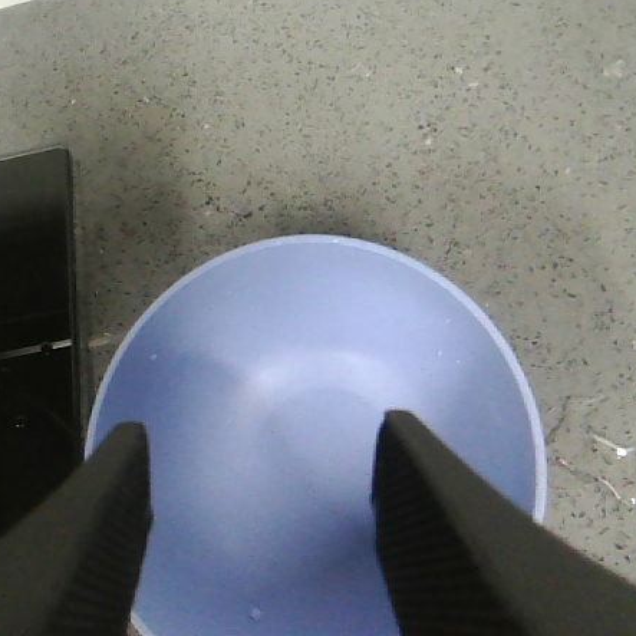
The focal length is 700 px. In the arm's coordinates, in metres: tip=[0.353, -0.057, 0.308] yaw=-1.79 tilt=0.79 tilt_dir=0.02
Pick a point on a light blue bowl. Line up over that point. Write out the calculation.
Light blue bowl: at (262, 373)
Spot straight below the gripper: (376, 526)
Error right in the picture ~ -0.043 m
Error up in the picture ~ 0.063 m
Picture right, in the arm's axes = (cos(yaw), sin(yaw)) = (cos(-1.79), sin(-1.79)) = (-0.217, -0.976)
Picture up, in the arm's axes = (-sin(yaw), cos(yaw)) = (0.976, -0.217)
Move = error right * picture right + error up * picture up = -0.043 * (-0.217, -0.976) + 0.063 * (0.976, -0.217) = (0.071, 0.028) m
New position = tip + move = (0.353, -0.057) + (0.071, 0.028) = (0.424, -0.029) m
Length of the move = sqrt(0.071**2 + 0.028**2) = 0.076 m
Already lined up (within 0.02 m)? 0.076 >= 0.02, so no
